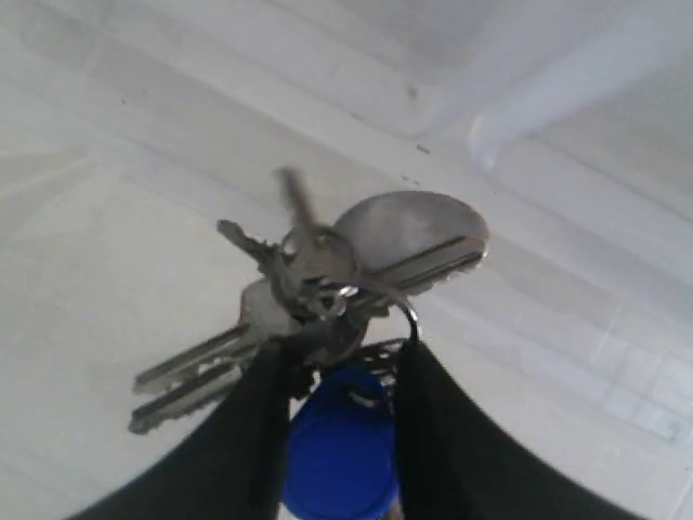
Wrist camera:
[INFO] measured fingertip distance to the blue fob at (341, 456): 0.7 in
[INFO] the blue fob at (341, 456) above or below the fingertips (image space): below
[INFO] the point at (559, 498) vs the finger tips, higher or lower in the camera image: lower
